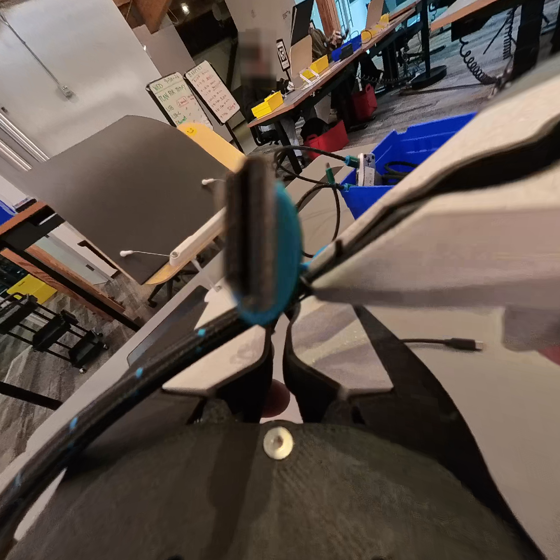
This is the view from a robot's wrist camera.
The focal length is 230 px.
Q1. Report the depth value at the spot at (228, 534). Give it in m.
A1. 0.038 metres

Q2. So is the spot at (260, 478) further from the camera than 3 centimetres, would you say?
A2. yes

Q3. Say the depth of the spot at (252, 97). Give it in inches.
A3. 112.7 inches

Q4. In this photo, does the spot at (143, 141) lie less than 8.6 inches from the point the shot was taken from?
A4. no

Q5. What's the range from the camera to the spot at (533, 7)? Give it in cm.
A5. 103.1 centimetres

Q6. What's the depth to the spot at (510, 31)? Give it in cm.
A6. 182.0 centimetres

